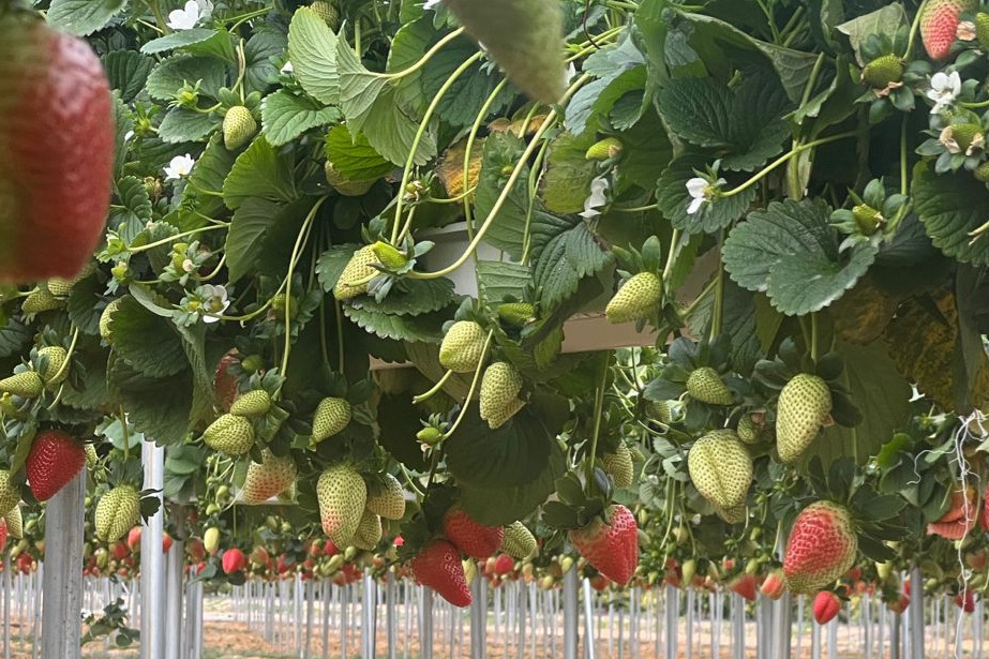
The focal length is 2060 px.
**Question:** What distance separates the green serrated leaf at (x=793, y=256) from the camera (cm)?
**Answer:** around 97.1 centimeters

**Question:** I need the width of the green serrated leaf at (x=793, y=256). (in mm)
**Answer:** around 67 millimeters

